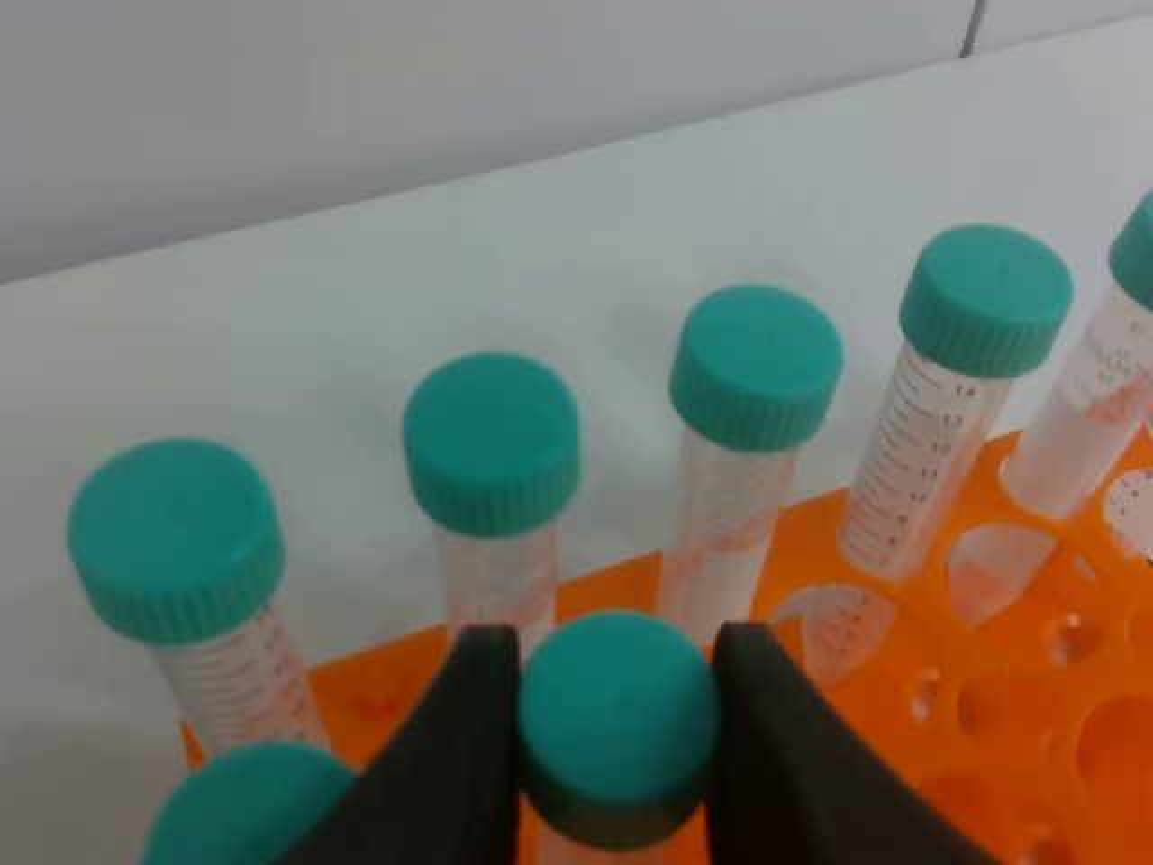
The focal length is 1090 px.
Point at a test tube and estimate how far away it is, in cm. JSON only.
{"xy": [617, 727], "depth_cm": 10.1}
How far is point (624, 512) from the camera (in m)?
0.311
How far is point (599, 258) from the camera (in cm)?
37.7
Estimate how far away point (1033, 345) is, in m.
0.167
